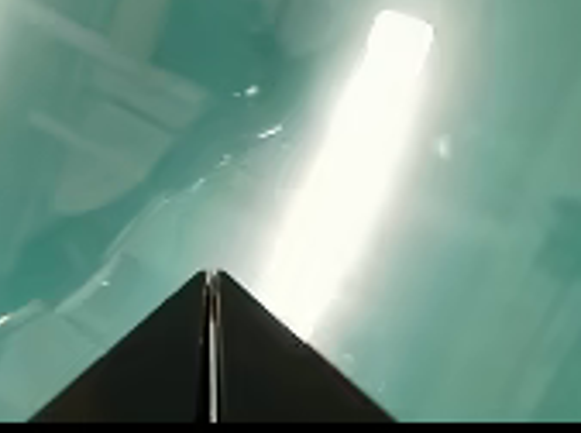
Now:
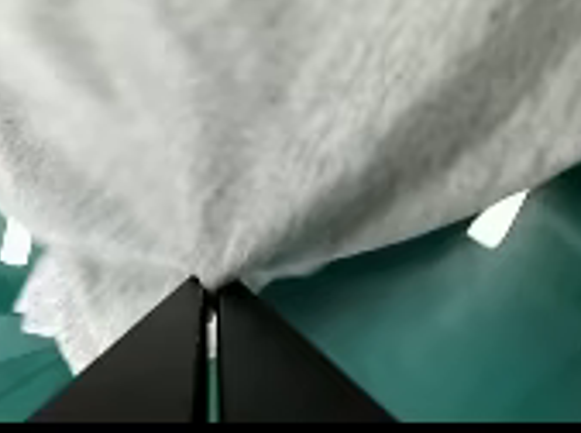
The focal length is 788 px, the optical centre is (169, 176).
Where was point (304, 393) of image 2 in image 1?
on the gripper
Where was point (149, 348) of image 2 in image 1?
on the gripper
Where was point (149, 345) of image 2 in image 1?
on the gripper
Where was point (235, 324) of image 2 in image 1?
on the gripper
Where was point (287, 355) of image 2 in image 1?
on the gripper
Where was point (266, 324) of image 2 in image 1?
on the gripper
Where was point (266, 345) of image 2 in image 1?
on the gripper
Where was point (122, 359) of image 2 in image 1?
on the gripper
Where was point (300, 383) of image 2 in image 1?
on the gripper
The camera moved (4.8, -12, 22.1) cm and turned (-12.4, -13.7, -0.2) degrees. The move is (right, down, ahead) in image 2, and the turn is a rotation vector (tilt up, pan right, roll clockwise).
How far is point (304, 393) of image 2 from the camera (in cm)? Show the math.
In image 1: it moves with the camera, so can't triangulate
Depth ≈ 11.3 cm
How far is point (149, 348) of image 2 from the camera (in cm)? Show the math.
In image 1: it moves with the camera, so can't triangulate
Depth ≈ 12.8 cm
